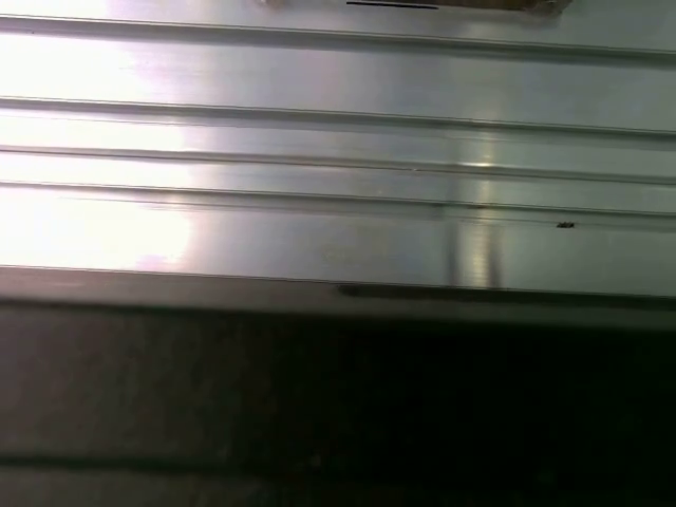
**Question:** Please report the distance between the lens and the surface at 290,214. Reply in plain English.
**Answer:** Relative to the camera, the surface at 290,214 sits at a depth of 20.8cm.

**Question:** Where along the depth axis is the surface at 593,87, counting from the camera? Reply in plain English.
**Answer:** The estimated depth of the surface at 593,87 from the camera is 20.3cm.

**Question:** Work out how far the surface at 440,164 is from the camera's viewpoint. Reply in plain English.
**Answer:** The surface at 440,164 has a depth from the camera of 20.6cm.

